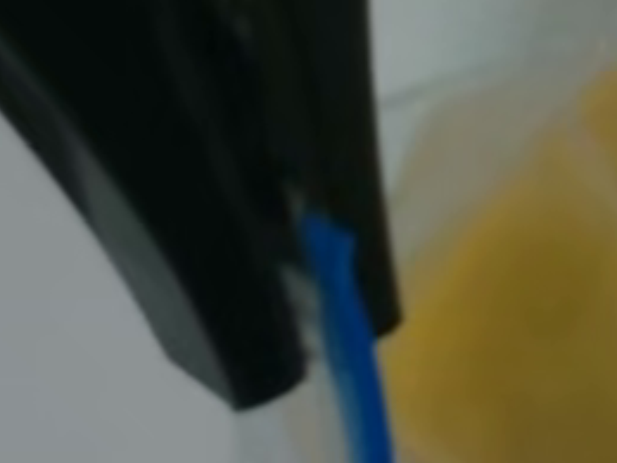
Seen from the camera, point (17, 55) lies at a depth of 92 millimeters.
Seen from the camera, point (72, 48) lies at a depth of 92 millimeters.
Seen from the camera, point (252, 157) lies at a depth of 100 millimeters.
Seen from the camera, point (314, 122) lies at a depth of 101 millimeters.
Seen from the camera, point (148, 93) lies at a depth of 95 millimeters.
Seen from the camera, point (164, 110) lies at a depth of 96 millimeters.
